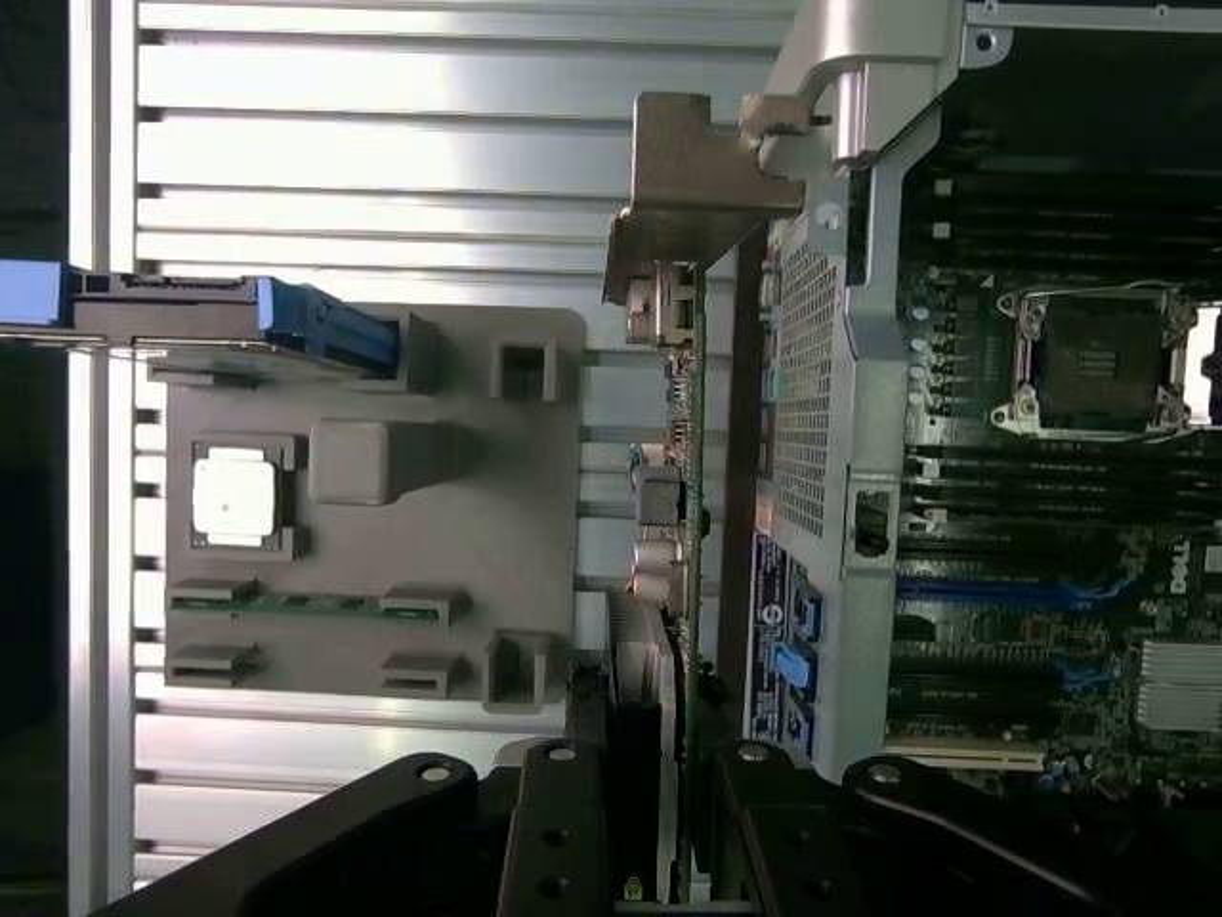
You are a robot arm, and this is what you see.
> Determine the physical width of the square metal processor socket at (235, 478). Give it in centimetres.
Approximately 4.3 centimetres.
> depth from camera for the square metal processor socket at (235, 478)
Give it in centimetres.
About 38.1 centimetres from the camera.
